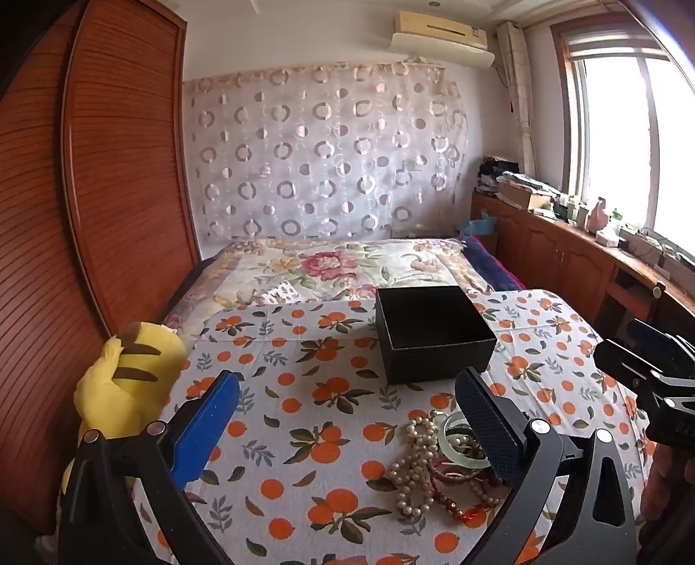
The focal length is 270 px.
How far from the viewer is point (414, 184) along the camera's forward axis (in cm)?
202.7

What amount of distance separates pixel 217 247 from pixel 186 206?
1.09 meters

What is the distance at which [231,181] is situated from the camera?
1886 millimetres

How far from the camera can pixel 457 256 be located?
1331mm

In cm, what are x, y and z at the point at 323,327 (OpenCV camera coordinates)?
(-3.5, 4.6, 39.4)

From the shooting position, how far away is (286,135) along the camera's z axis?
1.77 m

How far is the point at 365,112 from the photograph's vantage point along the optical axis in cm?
171.7

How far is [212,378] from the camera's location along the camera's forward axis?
302mm

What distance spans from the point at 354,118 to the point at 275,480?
2182 mm

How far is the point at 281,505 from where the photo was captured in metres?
0.17

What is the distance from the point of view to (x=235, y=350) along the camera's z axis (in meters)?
0.35

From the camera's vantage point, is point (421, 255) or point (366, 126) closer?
point (421, 255)

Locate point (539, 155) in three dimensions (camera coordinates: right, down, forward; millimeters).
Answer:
(1566, -1143, 1536)

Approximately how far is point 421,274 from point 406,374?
2.992 ft

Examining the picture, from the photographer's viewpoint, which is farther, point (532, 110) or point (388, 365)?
point (532, 110)

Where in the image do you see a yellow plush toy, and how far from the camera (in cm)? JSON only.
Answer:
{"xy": [126, 383], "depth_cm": 36.4}

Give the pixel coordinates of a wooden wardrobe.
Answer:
(87, 196)

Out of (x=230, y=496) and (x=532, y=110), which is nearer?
(x=230, y=496)

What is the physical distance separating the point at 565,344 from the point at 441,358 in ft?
0.83
